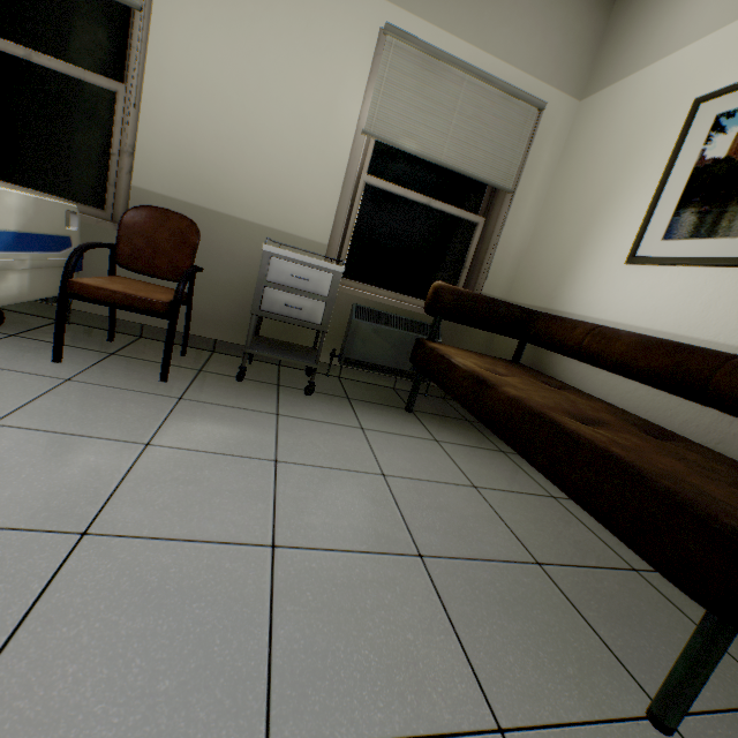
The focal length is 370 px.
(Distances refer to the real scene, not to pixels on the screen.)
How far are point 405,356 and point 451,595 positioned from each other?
6.88 ft

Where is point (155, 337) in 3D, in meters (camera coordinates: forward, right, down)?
(2.71, -1.57, -0.23)

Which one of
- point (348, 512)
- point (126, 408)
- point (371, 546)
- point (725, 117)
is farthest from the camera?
point (725, 117)

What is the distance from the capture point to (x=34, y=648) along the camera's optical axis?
2.34 ft

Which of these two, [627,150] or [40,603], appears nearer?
[40,603]

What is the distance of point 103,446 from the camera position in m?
1.36

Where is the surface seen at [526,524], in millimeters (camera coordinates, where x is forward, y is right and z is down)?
(1665, 710, 700)

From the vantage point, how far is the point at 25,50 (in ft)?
7.27

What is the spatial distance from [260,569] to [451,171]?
3111 mm

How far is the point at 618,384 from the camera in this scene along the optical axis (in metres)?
2.11

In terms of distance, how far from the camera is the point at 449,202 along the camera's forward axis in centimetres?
309

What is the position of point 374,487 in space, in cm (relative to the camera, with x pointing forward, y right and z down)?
(161, 2, 52)

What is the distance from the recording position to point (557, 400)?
5.63 feet

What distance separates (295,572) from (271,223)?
7.76ft

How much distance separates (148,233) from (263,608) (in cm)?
226

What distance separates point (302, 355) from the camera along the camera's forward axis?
2.52m

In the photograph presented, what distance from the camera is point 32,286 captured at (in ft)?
5.69

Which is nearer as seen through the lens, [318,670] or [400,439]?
[318,670]

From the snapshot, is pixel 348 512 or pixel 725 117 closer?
pixel 348 512

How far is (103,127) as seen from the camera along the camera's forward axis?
2414 millimetres

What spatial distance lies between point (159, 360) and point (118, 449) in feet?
3.68

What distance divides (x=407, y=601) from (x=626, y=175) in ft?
9.04

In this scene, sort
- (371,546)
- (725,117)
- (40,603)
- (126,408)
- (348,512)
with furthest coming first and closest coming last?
(725,117) → (126,408) → (348,512) → (371,546) → (40,603)
